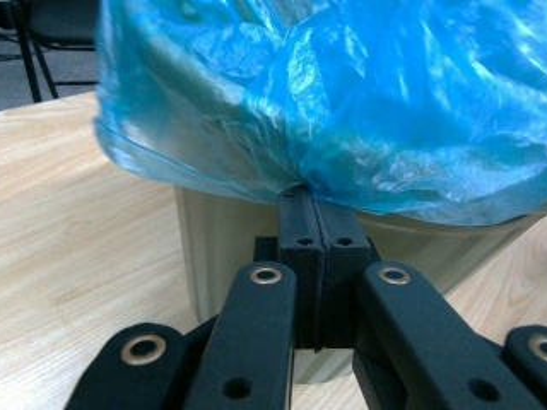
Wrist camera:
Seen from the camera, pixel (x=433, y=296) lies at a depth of 6.7 centimetres.
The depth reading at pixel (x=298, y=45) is 10.8 centimetres.
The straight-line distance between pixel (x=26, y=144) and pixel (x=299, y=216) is 36.8 centimetres.
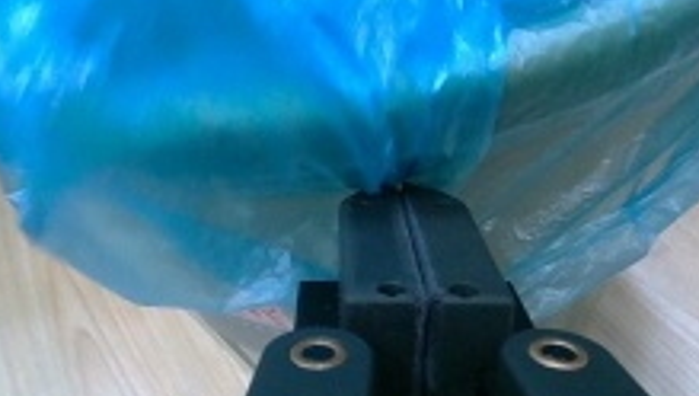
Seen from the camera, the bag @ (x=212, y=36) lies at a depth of 9.6 centimetres.
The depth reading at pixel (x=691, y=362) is 25.6 centimetres.
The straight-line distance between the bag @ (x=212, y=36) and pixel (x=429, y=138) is 3.4 centimetres.
